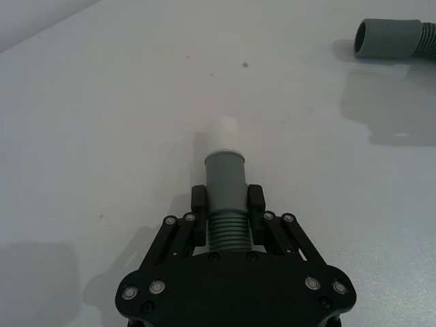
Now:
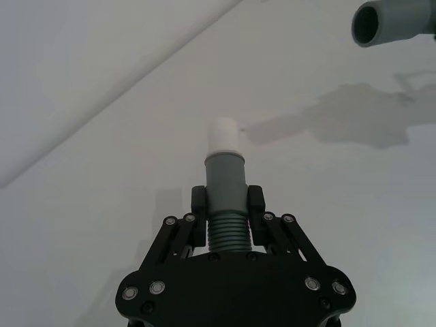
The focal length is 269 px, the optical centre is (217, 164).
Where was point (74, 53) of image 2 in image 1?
out of view
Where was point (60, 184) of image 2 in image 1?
out of view
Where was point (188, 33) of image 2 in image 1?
out of view
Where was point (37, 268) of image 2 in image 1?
out of view
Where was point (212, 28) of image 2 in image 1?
out of view
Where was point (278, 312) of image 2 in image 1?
on the gripper
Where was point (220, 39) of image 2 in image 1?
out of view
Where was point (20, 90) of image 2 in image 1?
out of view
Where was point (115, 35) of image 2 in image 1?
out of view
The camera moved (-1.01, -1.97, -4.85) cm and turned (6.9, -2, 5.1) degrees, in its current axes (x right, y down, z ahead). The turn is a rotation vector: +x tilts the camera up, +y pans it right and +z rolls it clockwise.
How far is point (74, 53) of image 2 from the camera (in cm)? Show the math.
In image 1: out of view, so can't triangulate
Estimated depth ≈ 23.7 cm
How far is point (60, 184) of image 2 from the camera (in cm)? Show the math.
In image 1: out of view, so can't triangulate
Estimated depth ≈ 20.8 cm
